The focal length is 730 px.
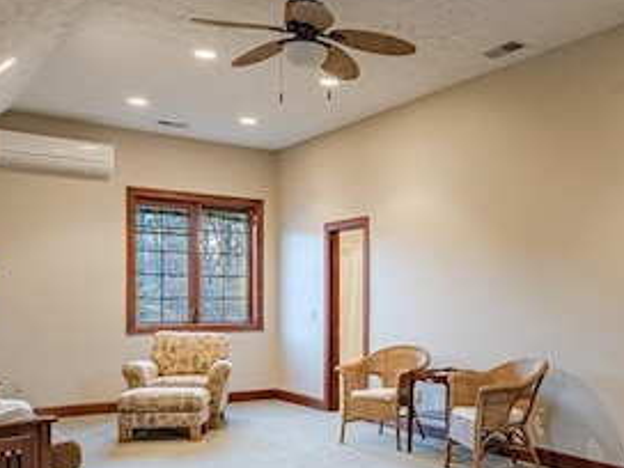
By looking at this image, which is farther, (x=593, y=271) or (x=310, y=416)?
(x=310, y=416)

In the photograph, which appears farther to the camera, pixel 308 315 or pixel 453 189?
pixel 308 315

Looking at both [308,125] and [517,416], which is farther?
[308,125]

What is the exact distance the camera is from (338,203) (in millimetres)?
8405

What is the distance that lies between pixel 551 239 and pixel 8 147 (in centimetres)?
554

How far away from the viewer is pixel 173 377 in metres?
7.84

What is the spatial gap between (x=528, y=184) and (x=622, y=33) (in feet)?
4.38

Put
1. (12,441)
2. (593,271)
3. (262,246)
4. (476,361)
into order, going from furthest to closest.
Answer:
(262,246), (476,361), (593,271), (12,441)

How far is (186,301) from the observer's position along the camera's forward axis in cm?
920

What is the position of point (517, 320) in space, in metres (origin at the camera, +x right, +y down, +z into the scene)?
(1.68, 0.70, 5.74)

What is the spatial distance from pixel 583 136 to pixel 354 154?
329 centimetres

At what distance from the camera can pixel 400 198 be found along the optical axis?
7.36m

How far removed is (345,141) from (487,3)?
11.9ft

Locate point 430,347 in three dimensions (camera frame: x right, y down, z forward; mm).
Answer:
(1135, 1086, 6819)

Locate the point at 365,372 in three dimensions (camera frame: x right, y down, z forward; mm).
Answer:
(530, 1335, 6924)

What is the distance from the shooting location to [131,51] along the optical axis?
6.14 metres

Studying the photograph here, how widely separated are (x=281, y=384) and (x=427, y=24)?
5502 mm

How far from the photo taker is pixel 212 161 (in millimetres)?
9423

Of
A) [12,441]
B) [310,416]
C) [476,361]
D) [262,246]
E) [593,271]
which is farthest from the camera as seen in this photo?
[262,246]

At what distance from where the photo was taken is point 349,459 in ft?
19.0

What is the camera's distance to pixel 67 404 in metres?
8.29

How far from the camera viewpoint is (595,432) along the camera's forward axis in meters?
4.88

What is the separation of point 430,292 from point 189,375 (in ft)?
9.08
